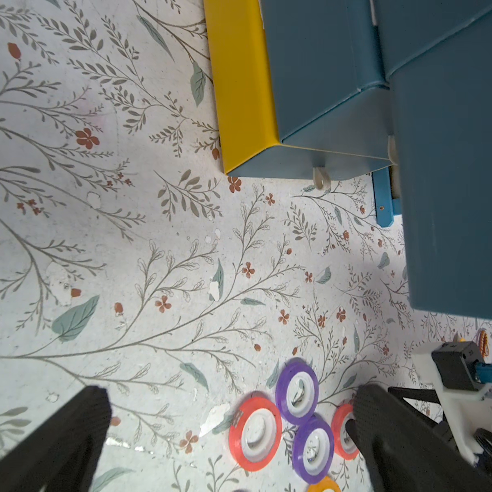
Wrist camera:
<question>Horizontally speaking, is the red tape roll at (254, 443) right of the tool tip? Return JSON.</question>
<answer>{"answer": true}</answer>
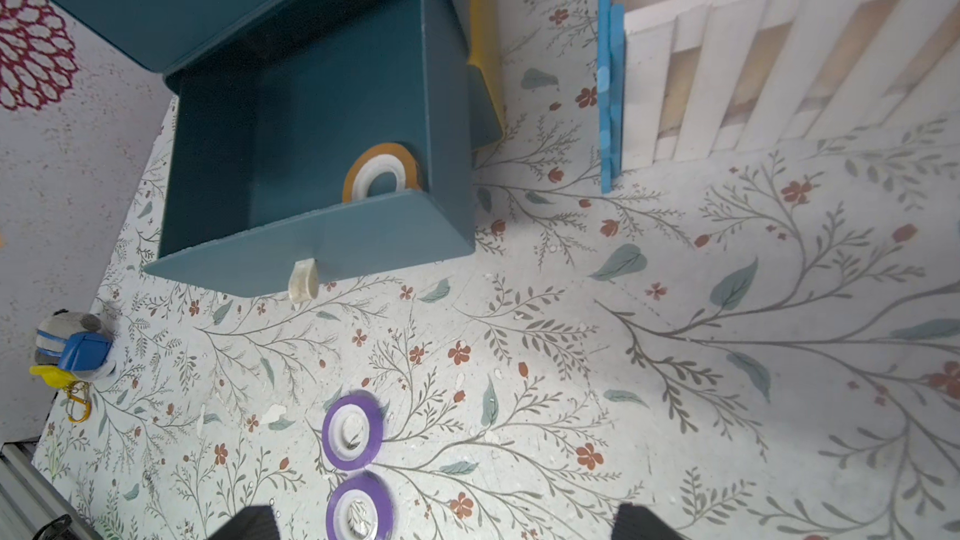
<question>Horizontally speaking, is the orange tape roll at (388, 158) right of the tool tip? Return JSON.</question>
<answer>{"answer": false}</answer>
